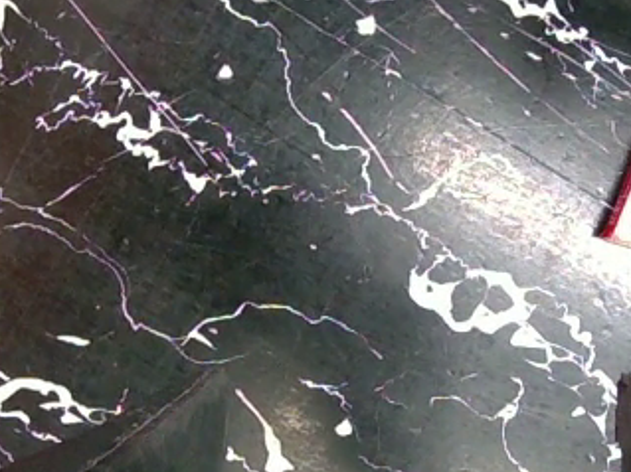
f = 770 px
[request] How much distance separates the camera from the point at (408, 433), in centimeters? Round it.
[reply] Estimated at 27 centimeters.
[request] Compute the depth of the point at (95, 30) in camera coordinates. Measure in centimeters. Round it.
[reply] Somewhere near 26 centimeters.
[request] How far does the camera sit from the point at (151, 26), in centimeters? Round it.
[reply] Approximately 26 centimeters.
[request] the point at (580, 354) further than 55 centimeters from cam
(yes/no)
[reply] no
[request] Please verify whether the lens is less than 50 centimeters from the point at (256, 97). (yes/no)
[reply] yes
